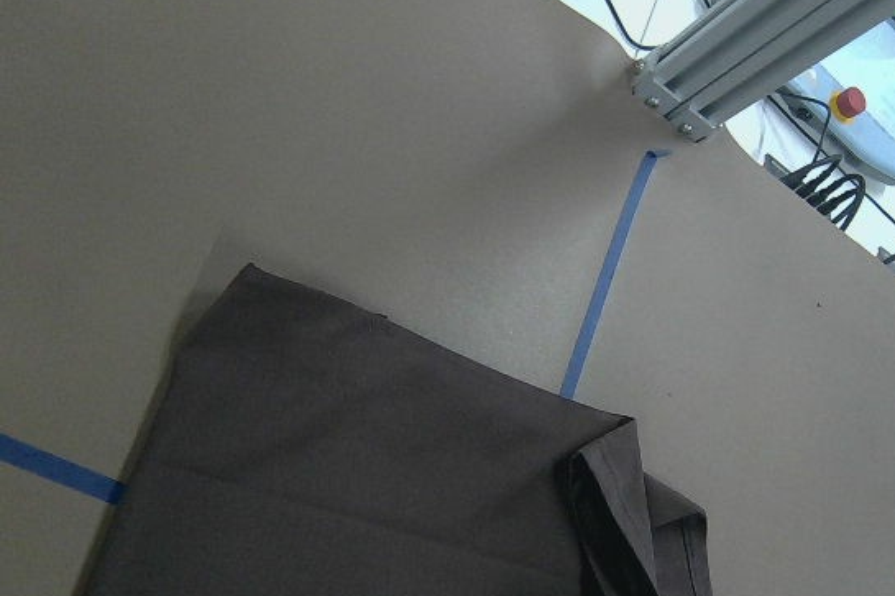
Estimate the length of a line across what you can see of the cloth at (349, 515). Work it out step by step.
Actual size ≈ 34.2 cm
Edge pixels: (117, 515), (703, 515)
Size in pixels = 703 - 117 = 586 px
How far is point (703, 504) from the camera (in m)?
0.512
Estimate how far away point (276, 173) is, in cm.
40.4
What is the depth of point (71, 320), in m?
0.345
